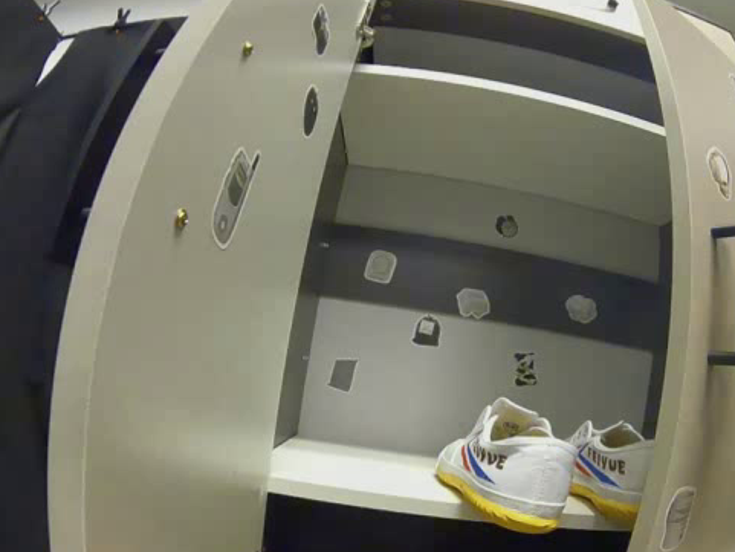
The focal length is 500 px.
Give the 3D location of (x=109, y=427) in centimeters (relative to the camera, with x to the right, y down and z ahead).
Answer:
(-8.3, 5.0, 13.3)

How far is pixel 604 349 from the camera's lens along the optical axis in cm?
67.7

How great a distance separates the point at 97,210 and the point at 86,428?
7.7 cm

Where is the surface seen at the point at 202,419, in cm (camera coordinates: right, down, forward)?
(-8.1, 7.6, 21.8)

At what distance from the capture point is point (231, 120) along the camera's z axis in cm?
21.2

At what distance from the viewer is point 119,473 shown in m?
0.138

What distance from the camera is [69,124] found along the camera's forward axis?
0.950 metres

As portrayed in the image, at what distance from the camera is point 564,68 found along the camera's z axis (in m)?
0.643

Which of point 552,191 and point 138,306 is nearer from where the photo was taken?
point 138,306

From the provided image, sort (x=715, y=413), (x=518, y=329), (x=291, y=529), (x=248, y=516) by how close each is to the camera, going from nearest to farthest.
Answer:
(x=715, y=413), (x=248, y=516), (x=291, y=529), (x=518, y=329)

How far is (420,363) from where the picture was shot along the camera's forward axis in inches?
26.64

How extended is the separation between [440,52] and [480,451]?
64.5 cm

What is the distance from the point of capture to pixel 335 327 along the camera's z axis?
692mm

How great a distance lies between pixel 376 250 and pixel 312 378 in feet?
0.757

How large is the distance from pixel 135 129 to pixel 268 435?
0.289 meters

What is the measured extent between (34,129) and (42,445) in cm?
81.0

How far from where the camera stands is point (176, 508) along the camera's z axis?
0.605ft

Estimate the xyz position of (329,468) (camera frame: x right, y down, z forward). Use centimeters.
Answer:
(-3.9, 21.0, 43.8)

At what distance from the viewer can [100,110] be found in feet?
3.237

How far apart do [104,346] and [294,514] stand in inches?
22.00

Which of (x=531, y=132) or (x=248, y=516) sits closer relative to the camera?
(x=248, y=516)

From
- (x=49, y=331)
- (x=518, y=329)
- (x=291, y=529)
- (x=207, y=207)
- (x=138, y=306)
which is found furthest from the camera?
(x=49, y=331)
